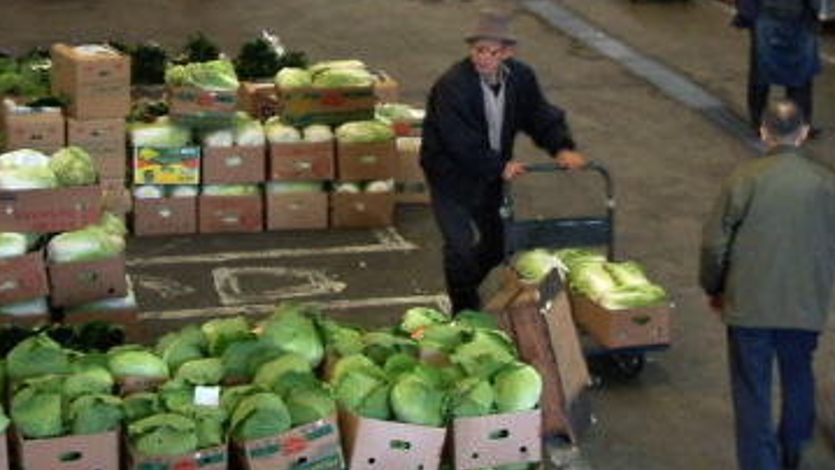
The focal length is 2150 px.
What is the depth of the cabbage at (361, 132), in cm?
1364.8
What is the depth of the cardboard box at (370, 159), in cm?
1360.9
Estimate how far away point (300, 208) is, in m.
13.492
